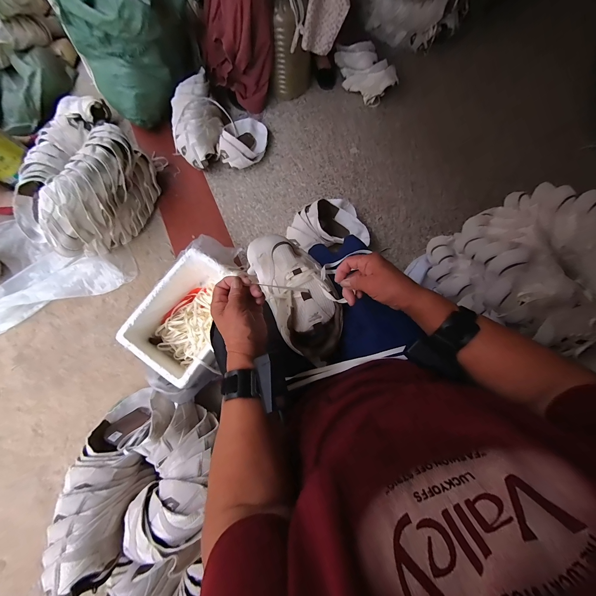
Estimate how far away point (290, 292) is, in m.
0.442
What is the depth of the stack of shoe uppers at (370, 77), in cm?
117.2
